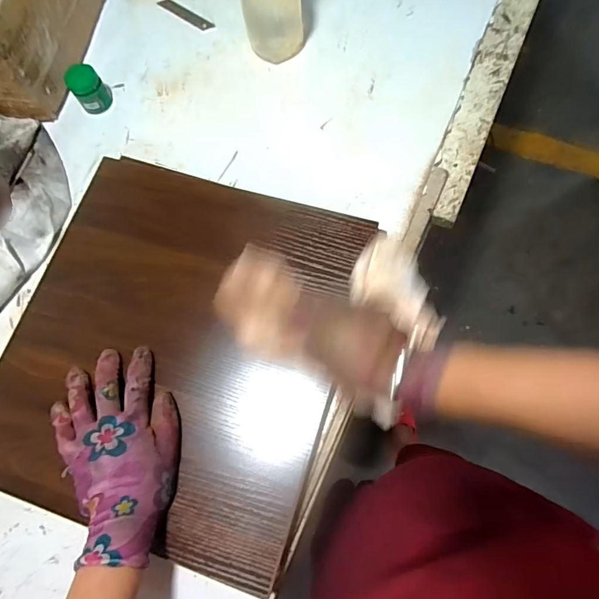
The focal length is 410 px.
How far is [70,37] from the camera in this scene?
0.56 meters

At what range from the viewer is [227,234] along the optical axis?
0.47 m

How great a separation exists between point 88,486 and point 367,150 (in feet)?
1.55

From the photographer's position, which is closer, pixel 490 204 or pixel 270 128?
pixel 270 128

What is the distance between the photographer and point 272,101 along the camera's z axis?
0.55 m

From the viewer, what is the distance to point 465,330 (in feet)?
4.46

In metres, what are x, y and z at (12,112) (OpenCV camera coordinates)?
(-0.382, -0.249, 0.555)

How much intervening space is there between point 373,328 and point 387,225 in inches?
6.98

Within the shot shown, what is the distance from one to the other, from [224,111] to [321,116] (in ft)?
0.42

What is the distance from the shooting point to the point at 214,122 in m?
0.55

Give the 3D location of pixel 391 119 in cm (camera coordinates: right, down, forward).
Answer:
(11.7, -22.9, 52.9)

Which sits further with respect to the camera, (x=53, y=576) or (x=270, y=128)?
(x=270, y=128)

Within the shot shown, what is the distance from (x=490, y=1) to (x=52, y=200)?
0.65 m

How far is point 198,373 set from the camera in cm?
43.1

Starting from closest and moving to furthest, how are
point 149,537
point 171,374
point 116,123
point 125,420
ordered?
point 149,537, point 125,420, point 171,374, point 116,123

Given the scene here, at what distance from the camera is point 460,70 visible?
545 mm

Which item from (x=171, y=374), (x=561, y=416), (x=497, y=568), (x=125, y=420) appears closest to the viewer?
(x=497, y=568)

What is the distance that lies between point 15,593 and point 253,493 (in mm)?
259

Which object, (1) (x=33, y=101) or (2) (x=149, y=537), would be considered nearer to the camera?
(2) (x=149, y=537)

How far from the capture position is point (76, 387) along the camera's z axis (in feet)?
1.33

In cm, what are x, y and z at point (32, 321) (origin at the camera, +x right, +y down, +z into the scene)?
(-29.3, 2.4, 45.2)

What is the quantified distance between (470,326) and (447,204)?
1005 millimetres

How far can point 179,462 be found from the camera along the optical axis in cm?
39.6
